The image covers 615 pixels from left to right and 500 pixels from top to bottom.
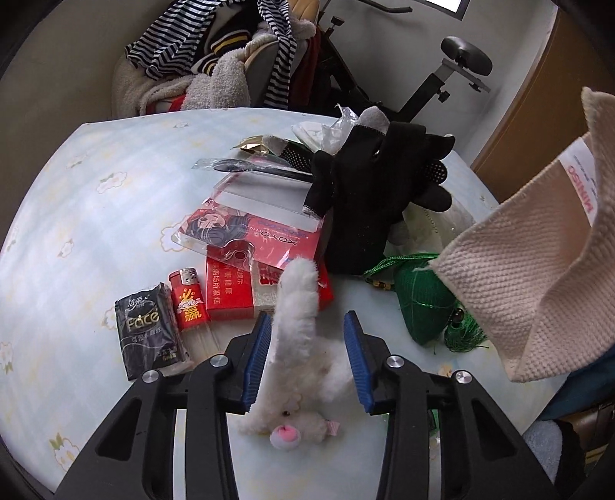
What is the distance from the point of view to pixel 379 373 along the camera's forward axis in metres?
0.07

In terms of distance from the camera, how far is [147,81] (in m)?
0.43

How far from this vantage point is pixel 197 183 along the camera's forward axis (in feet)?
0.74

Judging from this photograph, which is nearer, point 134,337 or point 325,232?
point 134,337

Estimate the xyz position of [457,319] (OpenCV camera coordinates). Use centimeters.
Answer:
(11.8, 4.9, 15.2)

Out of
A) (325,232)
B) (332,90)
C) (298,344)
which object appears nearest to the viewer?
(298,344)

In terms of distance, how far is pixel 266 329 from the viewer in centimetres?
10.7

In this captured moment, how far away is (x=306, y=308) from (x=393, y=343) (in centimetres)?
9.9

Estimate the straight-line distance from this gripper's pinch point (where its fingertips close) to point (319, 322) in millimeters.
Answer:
47

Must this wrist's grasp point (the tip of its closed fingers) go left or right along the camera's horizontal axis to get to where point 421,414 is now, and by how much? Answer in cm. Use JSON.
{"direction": "right", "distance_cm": 3.3}

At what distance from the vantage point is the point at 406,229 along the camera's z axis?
0.586 feet

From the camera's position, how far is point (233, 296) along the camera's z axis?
0.15 m

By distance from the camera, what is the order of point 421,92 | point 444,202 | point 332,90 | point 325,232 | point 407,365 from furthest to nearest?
point 332,90, point 421,92, point 325,232, point 444,202, point 407,365

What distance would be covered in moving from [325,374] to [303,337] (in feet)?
0.11

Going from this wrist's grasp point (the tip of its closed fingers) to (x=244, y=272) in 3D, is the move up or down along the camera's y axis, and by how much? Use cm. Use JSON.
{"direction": "up", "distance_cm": 2.3}

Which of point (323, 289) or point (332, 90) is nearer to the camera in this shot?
point (323, 289)

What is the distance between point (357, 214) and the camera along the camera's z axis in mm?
171

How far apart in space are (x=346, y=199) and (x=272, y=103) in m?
0.50

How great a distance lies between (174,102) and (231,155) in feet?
1.36

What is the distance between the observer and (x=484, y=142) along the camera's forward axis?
0.68 m

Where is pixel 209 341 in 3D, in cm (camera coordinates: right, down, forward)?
(-6.4, 5.7, 14.1)

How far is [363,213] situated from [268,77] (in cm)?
50.3

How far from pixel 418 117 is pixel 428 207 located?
3.556 feet

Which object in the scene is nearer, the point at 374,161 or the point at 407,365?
the point at 407,365

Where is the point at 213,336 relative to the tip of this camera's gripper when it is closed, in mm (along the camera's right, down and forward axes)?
(-63, 20, 16)

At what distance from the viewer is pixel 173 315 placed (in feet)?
0.45

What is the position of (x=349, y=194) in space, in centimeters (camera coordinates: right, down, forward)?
(3.2, -4.5, 16.7)
